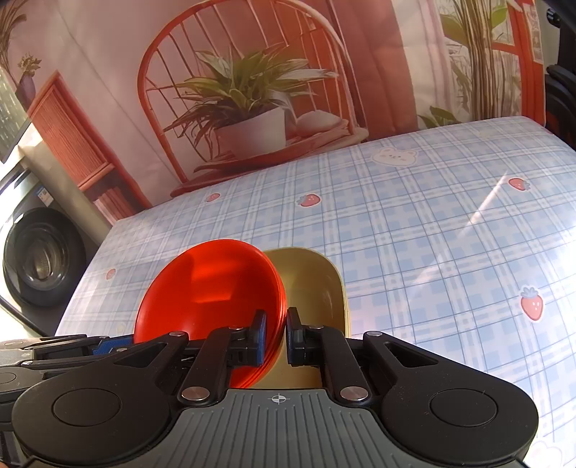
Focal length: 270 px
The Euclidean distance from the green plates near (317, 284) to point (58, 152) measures 72.1 centimetres.
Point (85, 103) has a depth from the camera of 40.9 centimetres.
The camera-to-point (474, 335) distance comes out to 15.1 centimetres.
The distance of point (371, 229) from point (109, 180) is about 61.8 centimetres.
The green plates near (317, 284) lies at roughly 20.5 centimetres from the camera.
